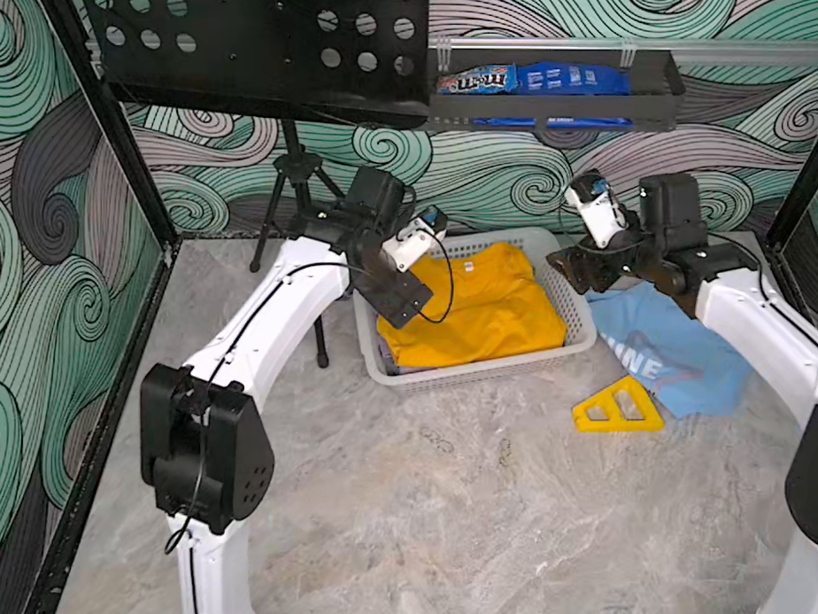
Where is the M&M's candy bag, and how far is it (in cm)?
(482, 79), 93.0 cm
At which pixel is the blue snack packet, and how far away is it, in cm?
(555, 79), 94.0 cm
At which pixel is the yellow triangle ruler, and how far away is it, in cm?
(623, 404), 100.3 cm
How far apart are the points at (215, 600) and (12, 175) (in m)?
0.611
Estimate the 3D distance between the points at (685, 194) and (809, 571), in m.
0.379
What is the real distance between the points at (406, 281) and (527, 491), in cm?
35.6
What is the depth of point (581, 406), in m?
0.996
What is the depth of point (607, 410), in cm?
98.8
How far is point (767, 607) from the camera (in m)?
0.646
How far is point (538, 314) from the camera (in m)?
1.019
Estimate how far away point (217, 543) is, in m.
0.548
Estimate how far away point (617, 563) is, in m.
0.853
